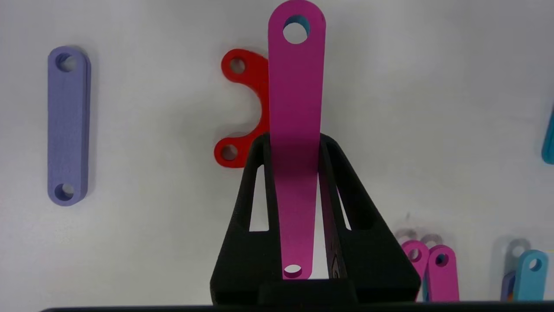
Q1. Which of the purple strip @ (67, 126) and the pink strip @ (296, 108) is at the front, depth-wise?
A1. The pink strip

